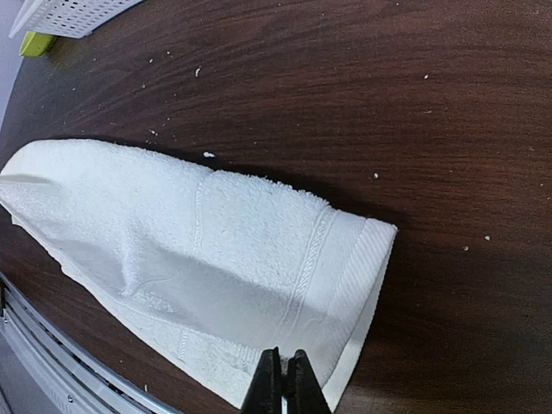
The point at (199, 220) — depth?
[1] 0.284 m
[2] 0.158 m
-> [2]
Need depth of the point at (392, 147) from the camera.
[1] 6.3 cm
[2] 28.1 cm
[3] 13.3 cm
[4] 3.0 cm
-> [3]
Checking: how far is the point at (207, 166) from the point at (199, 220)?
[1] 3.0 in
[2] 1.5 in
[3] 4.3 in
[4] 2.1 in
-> [2]
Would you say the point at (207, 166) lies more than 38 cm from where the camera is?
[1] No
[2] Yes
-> [1]
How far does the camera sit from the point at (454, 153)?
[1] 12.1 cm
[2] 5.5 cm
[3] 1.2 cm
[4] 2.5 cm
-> [1]
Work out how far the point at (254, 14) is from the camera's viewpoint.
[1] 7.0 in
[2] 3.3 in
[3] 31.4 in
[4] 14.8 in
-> [1]
